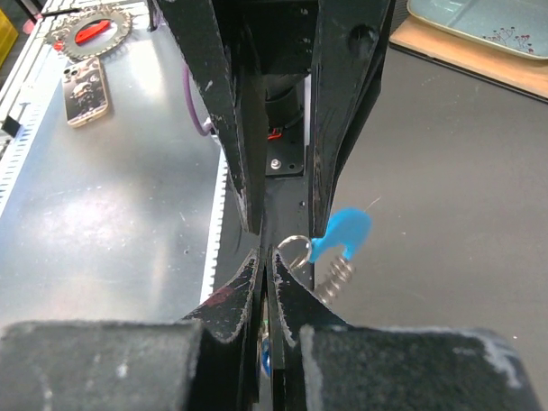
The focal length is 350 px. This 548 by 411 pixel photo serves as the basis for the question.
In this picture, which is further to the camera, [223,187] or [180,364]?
[223,187]

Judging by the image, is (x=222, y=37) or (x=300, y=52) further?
(x=300, y=52)

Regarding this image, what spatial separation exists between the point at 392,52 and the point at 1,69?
2458 mm

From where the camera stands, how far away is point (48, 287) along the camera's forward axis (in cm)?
45.6

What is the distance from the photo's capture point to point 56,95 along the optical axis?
0.635 meters

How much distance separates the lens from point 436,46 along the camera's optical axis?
49.9 centimetres

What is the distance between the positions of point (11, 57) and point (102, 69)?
2.093 m

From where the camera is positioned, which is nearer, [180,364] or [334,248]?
[180,364]

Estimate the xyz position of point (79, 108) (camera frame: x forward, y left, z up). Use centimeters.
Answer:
(58.8, 32.5, 16.2)

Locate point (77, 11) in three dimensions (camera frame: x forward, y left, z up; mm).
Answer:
(754, 424, 418)

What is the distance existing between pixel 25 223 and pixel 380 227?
1.637 feet

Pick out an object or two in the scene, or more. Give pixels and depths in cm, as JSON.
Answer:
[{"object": "coiled spring", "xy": [334, 278], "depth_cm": 39.3}]

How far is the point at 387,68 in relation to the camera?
515 millimetres

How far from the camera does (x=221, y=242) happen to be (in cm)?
43.6

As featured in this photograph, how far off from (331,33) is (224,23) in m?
0.035

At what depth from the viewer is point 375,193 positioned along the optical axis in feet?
1.409

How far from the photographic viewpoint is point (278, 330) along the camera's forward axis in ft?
0.234

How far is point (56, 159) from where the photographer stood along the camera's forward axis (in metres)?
0.561
